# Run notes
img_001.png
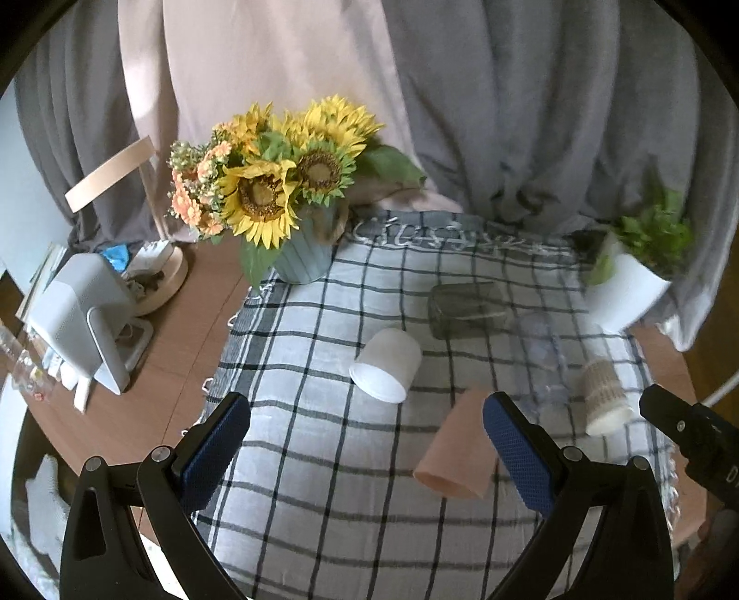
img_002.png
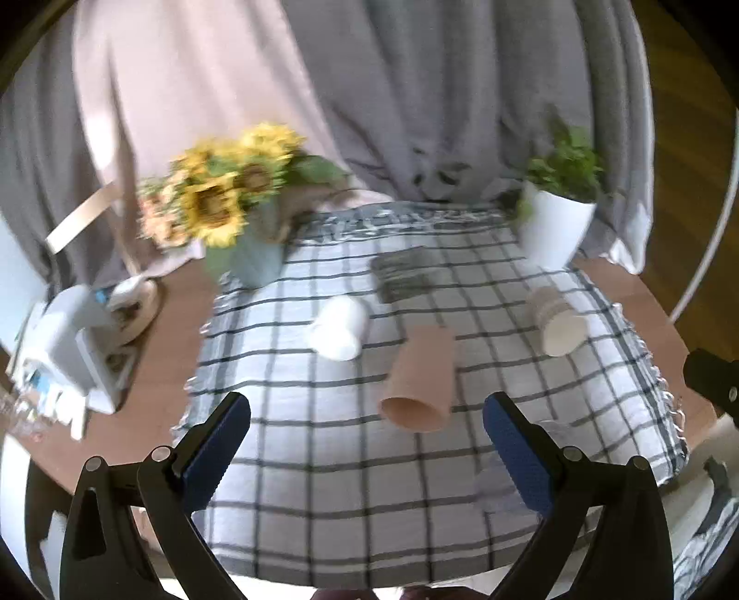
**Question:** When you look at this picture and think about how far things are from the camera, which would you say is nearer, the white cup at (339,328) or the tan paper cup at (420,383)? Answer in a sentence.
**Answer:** The tan paper cup is nearer the lens.

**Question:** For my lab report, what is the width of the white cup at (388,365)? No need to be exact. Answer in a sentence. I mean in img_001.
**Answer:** My estimate is 64 mm.

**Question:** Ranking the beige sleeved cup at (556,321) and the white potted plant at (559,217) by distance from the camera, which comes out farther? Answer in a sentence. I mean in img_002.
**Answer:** The farther one is the white potted plant.

